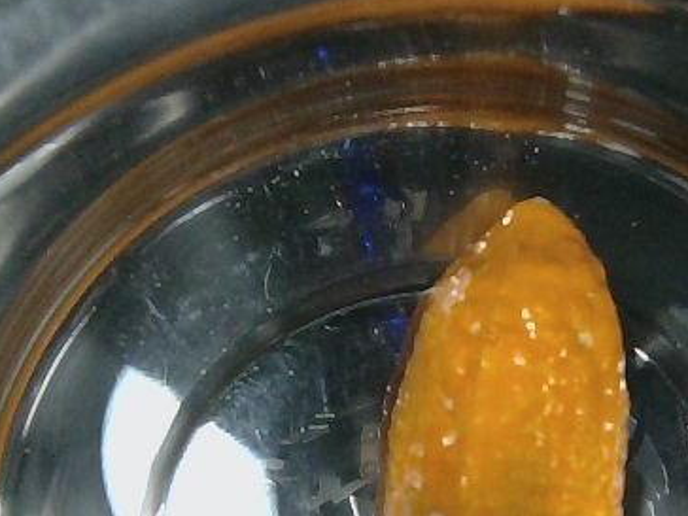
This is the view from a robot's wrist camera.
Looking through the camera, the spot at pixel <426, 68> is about 0.16 meters away.
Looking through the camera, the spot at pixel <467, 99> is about 0.16 meters away.
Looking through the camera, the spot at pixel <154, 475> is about 0.19 meters away.
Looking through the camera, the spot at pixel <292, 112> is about 0.16 meters away.
